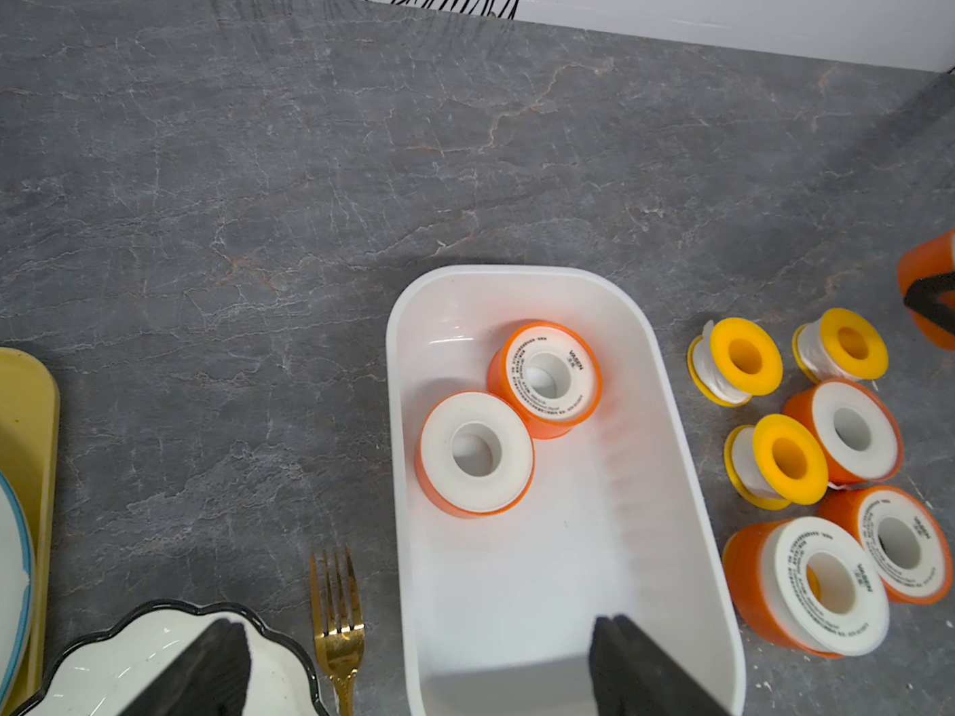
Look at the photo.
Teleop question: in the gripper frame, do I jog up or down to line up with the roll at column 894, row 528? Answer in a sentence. You'd move down.
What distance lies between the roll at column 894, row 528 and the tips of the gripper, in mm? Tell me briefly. My estimate: 393 mm.
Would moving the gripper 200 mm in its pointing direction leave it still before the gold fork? No
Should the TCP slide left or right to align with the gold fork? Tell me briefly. left
